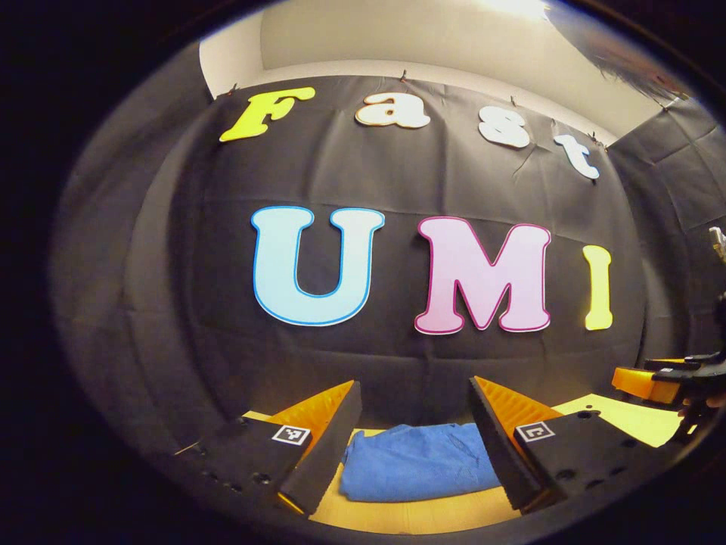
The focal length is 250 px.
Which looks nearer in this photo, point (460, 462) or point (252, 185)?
point (460, 462)

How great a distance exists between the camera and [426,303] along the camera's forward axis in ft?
1.692

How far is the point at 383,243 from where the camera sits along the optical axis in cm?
53.7

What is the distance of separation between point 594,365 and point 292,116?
132.2 cm

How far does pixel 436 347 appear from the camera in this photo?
50.2cm

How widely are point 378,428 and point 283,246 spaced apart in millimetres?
563

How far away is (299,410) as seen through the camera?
10.3 centimetres

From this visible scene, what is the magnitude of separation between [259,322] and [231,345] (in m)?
0.128

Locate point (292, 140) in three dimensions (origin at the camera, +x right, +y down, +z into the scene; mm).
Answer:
(-226, -429, 587)

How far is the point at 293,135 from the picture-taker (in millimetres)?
589

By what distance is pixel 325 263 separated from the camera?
54.3 cm

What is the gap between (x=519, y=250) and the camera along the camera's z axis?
0.499m

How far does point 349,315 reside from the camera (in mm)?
527

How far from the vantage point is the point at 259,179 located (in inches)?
22.87

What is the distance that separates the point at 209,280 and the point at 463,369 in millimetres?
703

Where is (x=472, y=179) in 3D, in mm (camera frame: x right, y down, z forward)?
(269, -277, 535)

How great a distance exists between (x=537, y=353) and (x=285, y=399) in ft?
2.197

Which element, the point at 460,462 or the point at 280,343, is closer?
the point at 460,462

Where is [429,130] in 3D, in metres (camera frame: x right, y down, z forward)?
(0.165, -0.462, 0.559)

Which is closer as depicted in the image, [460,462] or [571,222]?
[460,462]

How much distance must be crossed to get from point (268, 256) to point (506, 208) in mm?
606
